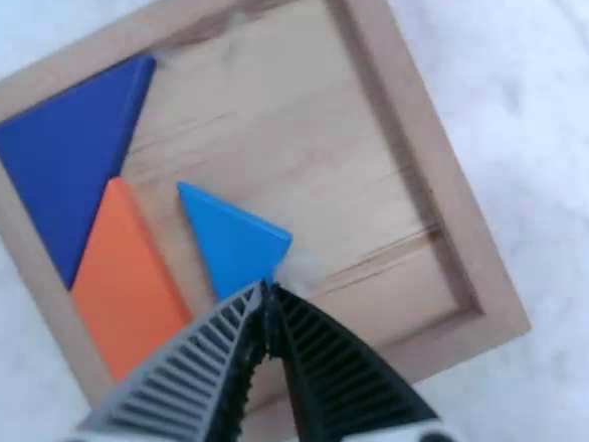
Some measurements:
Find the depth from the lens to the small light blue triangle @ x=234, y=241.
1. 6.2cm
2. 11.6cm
2.
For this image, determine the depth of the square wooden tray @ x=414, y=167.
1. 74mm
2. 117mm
2.
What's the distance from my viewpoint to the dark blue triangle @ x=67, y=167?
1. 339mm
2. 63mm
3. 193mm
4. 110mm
4.
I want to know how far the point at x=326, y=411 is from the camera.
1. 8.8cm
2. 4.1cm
1.
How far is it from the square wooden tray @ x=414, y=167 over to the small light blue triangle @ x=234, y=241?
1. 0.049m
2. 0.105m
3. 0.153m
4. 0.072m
1.
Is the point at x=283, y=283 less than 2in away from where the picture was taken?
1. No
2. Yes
1.
